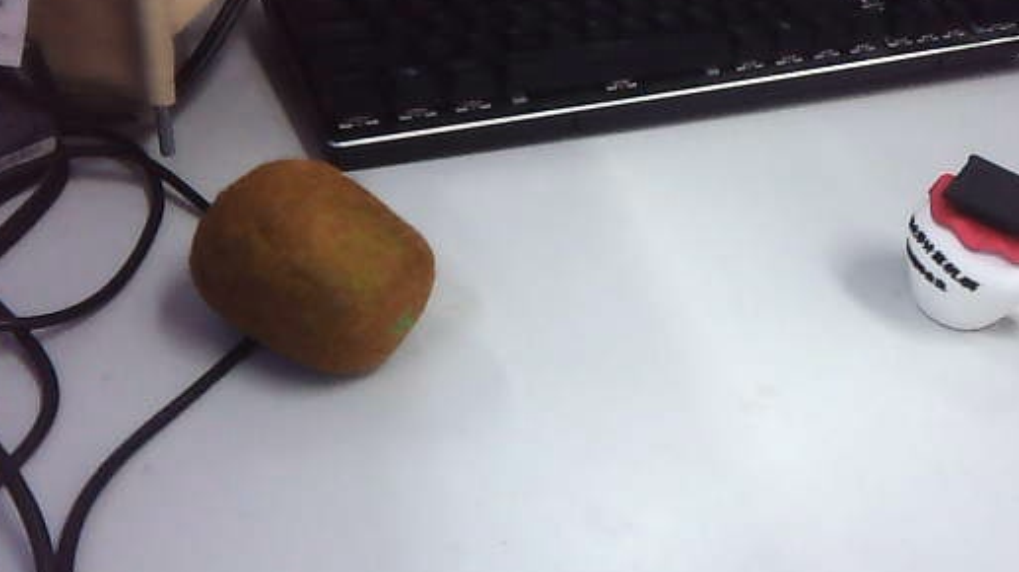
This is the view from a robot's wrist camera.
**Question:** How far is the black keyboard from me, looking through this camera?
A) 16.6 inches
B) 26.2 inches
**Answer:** A

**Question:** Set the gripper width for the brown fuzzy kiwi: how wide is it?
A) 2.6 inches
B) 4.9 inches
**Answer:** A

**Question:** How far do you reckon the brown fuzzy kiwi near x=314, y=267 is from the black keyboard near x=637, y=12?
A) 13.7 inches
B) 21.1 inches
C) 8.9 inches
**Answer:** C

